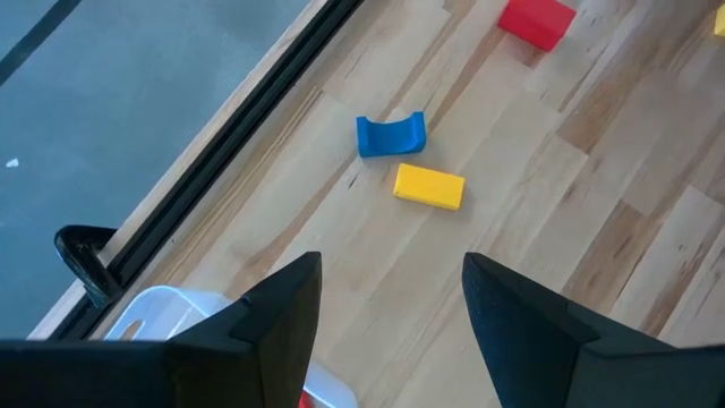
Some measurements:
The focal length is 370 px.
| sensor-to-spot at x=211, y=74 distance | 1.34 metres |
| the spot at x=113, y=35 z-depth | 1.38 metres |
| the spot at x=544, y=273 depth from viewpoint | 0.33 metres |
